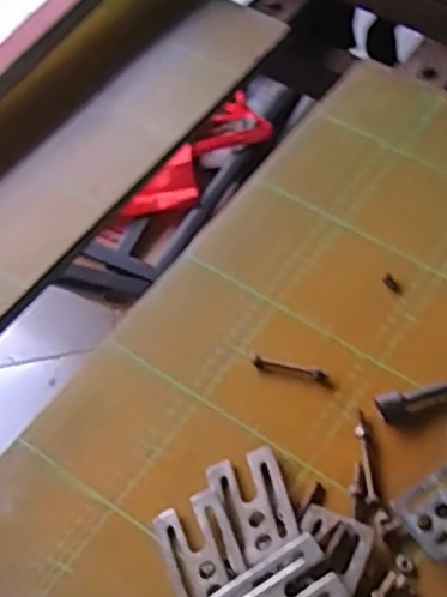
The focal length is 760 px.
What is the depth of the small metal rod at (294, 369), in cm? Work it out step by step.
Opposite edges: (251, 361), (328, 378)
Actual size ~ 6.3 cm
Size in the image = sqrt((328 - 251)**2 + (378 - 361)**2) = 79 px
Depth = focal length * actual size / size in the image = 760 * 6.3 / 79 = 60.6 cm
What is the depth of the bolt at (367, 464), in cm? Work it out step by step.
Opposite edges: (358, 424), (372, 504)
Actual size ~ 6.0 cm
Size in the image = sqrt((372 - 358)**2 + (504 - 424)**2) = 81 px
Depth = focal length * actual size / size in the image = 760 * 6.0 / 81 = 56.3 cm
